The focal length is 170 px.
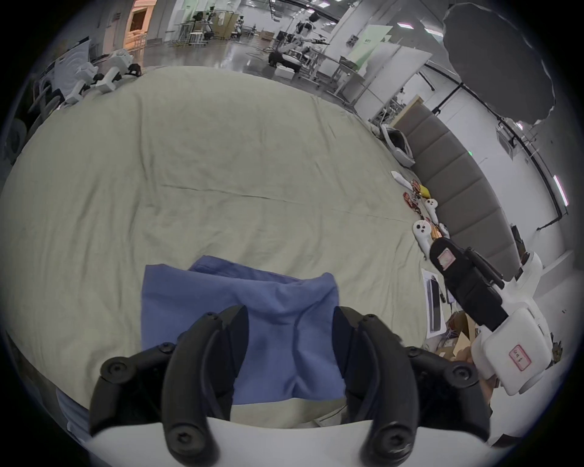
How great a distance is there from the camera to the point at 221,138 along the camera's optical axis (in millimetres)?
301

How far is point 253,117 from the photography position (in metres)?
0.380

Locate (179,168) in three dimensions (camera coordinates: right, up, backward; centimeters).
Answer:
(-18.6, 10.8, -23.2)

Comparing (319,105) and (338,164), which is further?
(319,105)

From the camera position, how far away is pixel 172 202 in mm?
207

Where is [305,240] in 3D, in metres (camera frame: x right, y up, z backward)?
(0.022, -0.009, -0.278)

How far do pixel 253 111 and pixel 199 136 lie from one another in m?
0.204

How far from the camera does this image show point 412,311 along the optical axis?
326 mm

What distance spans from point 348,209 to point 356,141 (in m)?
0.408

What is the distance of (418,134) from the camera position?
71.5cm

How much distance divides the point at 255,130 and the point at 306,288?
36.1 cm

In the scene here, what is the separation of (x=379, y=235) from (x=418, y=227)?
23.4cm

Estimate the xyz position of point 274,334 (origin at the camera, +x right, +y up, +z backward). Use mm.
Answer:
(-22, -125, -193)

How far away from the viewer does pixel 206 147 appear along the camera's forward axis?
27.5 centimetres

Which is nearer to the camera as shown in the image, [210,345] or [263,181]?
[210,345]

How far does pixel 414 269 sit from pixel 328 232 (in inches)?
12.01

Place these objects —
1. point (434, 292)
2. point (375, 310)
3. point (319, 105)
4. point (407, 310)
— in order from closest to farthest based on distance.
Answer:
point (375, 310), point (407, 310), point (434, 292), point (319, 105)

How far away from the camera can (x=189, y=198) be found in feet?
0.726

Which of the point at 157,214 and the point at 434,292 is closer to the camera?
the point at 157,214

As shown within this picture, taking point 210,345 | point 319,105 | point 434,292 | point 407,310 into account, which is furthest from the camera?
point 319,105

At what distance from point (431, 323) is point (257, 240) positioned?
0.516 metres

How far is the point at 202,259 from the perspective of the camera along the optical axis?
0.194 metres

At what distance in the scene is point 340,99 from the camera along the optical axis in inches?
108.98
